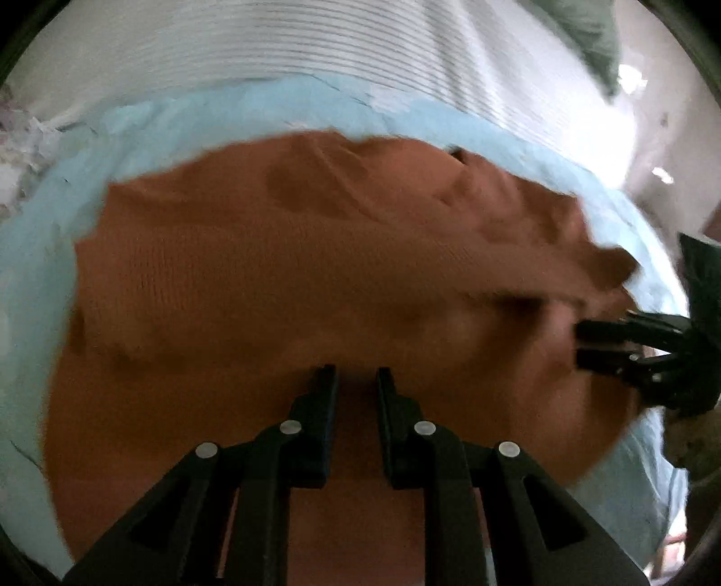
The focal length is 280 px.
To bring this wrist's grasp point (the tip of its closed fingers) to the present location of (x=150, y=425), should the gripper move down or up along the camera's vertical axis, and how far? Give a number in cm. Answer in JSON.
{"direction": "down", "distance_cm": 2.3}

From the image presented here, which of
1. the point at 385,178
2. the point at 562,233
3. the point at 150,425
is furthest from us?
the point at 562,233

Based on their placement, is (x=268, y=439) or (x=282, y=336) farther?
(x=282, y=336)

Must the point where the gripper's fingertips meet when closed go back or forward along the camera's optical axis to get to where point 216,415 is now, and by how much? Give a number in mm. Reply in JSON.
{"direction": "back", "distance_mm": 23}

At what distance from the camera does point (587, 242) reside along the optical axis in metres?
0.230

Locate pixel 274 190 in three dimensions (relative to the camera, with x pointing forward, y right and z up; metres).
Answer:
(0.167, -0.053, 0.074)

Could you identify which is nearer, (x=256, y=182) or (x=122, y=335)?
(x=122, y=335)

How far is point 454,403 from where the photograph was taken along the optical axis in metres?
0.127

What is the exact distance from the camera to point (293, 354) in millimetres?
126

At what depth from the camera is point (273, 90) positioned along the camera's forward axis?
0.230 metres

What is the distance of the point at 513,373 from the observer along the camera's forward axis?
136 mm

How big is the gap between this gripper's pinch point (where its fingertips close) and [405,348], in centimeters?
2.8

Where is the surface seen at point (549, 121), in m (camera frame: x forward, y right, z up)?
(0.340, 0.361, 0.337)

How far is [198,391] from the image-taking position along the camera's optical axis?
11.0 centimetres

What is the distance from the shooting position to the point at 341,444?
0.366 feet

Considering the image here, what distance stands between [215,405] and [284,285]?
6.5cm

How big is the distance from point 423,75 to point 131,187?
1.167 ft

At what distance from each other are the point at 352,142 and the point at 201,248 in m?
0.144

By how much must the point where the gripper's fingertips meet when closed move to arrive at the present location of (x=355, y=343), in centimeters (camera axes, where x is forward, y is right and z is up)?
(0.2, 0.0, 1.6)

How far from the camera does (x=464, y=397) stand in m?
0.128

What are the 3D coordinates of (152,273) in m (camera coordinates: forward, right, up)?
(0.111, -0.101, 0.015)

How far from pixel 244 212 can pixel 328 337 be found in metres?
0.090

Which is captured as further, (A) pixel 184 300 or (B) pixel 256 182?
(B) pixel 256 182

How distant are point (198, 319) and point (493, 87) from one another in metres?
0.468

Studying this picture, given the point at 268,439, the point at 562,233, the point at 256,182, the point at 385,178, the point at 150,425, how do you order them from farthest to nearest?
the point at 562,233
the point at 385,178
the point at 256,182
the point at 150,425
the point at 268,439

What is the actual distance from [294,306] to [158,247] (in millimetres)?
81

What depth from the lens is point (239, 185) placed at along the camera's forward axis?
6.25 inches
